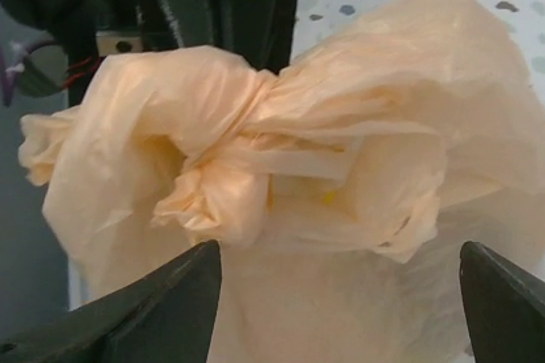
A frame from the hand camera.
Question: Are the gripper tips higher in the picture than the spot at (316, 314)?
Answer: Yes.

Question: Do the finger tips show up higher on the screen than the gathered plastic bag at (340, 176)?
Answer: No.

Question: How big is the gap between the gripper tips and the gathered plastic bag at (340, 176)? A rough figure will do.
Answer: About 4 centimeters from the gathered plastic bag.

